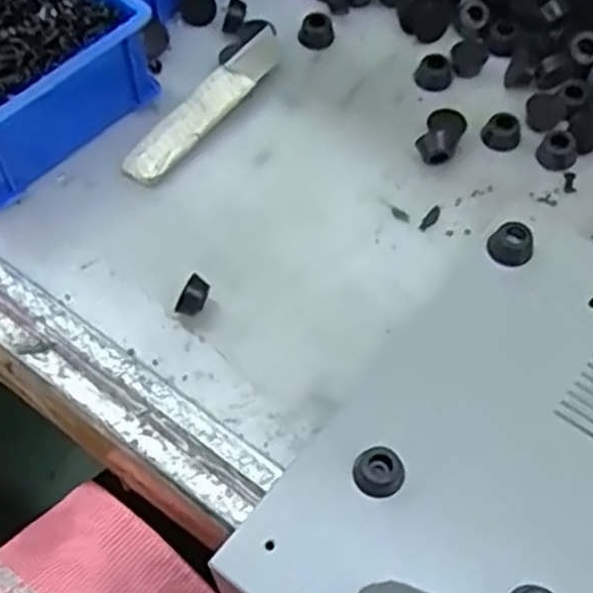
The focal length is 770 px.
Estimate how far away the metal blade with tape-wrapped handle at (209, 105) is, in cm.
49.5
